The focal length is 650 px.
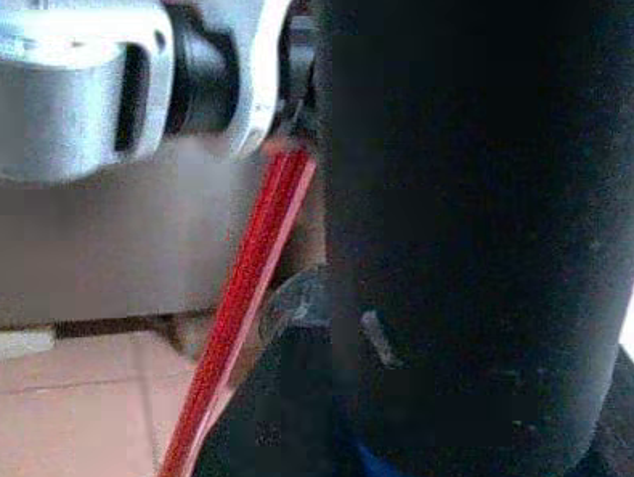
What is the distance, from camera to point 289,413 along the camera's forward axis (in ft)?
0.206

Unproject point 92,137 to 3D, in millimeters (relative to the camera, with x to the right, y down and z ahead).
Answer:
(-70, -32, 215)

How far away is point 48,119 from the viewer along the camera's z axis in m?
0.205

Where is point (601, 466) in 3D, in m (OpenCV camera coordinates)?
(0.026, 0.021, 0.058)

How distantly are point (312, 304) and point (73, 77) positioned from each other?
15.5 cm

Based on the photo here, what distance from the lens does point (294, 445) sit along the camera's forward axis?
0.060 m

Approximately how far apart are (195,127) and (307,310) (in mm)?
171

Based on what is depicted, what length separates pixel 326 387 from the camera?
65 mm

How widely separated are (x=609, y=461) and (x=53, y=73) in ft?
0.617

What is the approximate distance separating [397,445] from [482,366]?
0.012m

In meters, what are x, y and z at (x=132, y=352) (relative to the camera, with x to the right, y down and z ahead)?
(-0.320, 0.200, 1.171)

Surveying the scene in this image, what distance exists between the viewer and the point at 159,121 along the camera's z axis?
0.736 ft

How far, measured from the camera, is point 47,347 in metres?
1.130

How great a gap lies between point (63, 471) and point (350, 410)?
1046mm

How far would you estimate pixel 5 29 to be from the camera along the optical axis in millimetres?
192

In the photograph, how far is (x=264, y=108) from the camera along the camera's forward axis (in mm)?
234

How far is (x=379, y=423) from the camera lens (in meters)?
0.057
